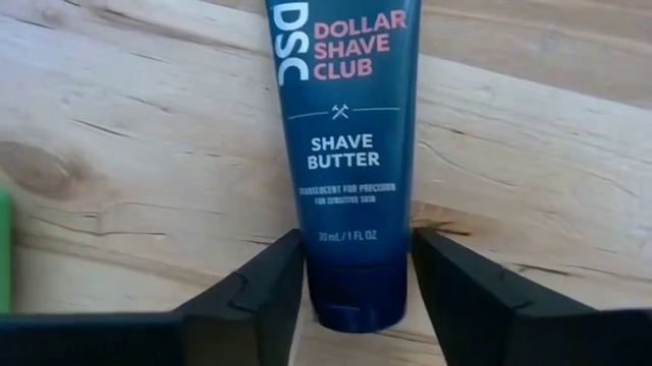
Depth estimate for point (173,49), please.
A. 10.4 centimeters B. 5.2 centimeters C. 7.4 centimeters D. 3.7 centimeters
A.
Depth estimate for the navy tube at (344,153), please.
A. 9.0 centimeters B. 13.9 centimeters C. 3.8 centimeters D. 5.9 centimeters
A.
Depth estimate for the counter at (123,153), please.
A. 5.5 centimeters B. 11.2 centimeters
B.
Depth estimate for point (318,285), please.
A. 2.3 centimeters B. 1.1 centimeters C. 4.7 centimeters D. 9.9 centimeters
D.
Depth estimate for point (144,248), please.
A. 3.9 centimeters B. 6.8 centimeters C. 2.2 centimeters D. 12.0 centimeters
D.
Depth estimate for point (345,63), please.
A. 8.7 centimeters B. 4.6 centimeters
A.
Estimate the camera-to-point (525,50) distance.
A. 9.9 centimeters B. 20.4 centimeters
A.
